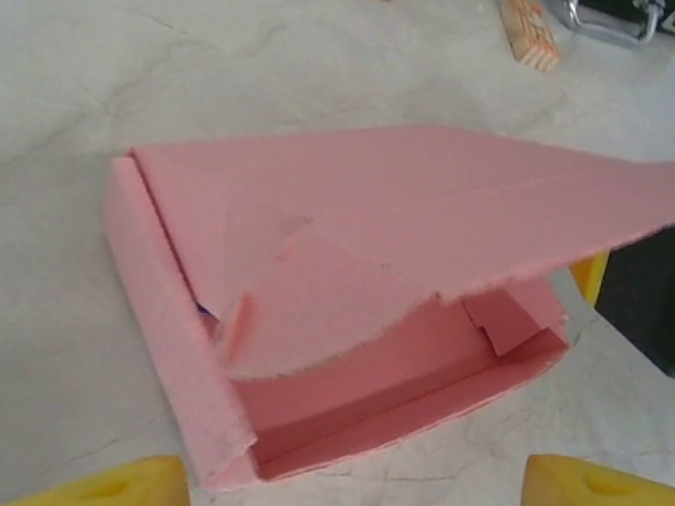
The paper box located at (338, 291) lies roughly 0.033 m from the fingertips.
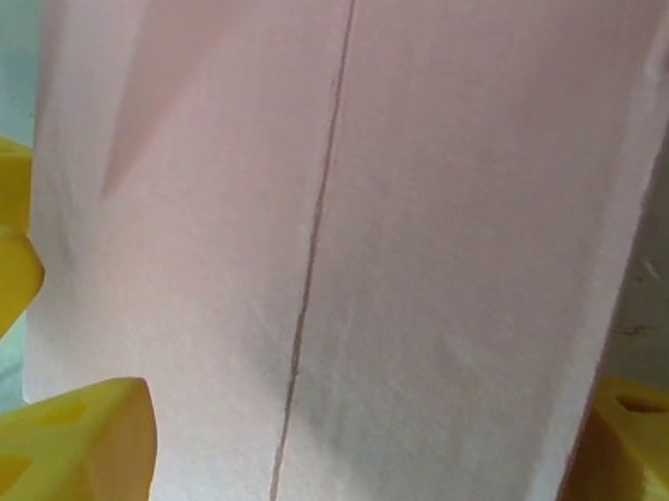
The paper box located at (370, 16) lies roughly 0.054 m from the fingertips.
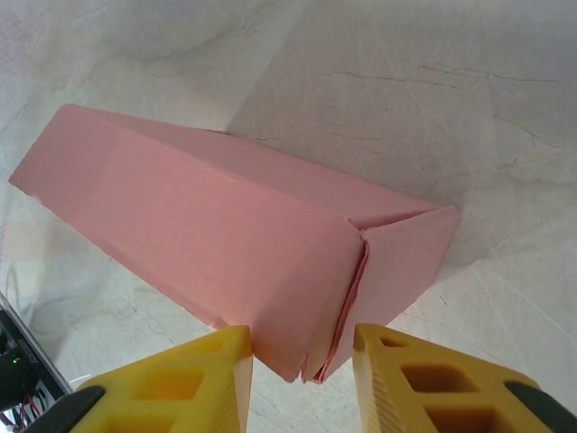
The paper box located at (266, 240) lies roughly 0.028 m from the fingertips.
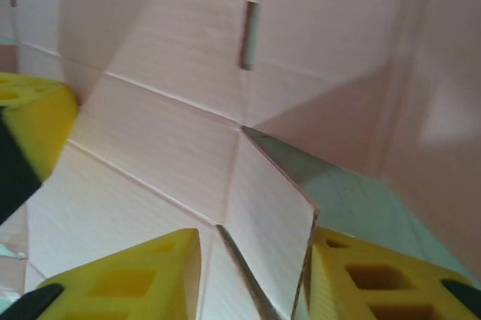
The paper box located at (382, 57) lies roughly 0.060 m from the fingertips.
